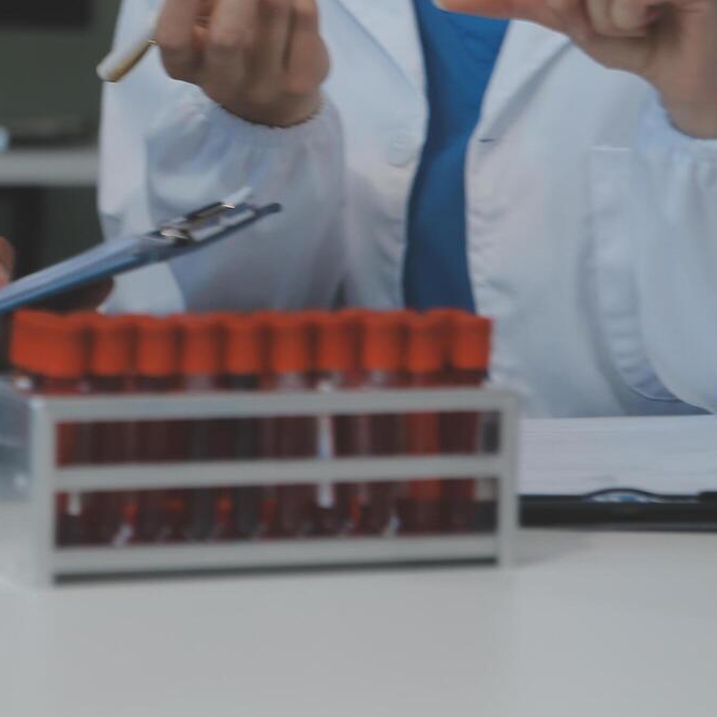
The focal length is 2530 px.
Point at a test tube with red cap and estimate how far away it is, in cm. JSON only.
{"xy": [56, 374], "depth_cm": 109.8}
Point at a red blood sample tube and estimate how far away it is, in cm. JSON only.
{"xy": [293, 426], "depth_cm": 110.5}
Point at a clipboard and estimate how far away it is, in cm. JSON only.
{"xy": [50, 281], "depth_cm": 120.4}
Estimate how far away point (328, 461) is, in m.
1.099
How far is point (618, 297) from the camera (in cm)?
171.4
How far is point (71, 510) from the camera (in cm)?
110.9
